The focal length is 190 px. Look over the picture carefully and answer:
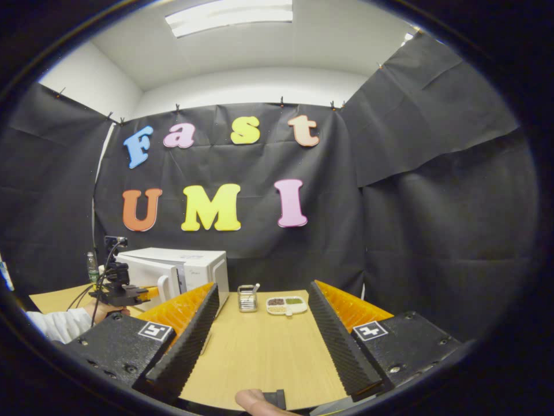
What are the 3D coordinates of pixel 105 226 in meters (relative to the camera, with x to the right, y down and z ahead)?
(-1.090, 0.127, 0.785)

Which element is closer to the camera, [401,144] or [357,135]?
[401,144]

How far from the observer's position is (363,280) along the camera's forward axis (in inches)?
35.87

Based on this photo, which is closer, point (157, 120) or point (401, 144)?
point (401, 144)

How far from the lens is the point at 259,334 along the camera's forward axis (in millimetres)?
438

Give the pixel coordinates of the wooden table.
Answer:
(261, 352)

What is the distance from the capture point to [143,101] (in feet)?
3.273

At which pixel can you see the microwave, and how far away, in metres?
(181, 268), 0.529 metres

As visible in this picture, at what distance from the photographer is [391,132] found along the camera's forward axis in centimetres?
69.1

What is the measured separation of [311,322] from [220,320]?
32.2 cm

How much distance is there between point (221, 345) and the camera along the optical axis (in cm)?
36.4

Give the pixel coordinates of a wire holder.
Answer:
(247, 297)

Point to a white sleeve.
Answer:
(60,323)

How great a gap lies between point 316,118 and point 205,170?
2.739 feet

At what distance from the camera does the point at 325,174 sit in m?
1.039

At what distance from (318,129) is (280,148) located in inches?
12.35

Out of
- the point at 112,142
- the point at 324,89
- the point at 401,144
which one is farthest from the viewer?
the point at 324,89

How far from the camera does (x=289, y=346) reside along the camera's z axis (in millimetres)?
371

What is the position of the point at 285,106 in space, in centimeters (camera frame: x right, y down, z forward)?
(7.9, -82.5, 112.9)

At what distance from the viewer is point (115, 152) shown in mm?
861

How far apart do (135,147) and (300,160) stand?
3.702 ft
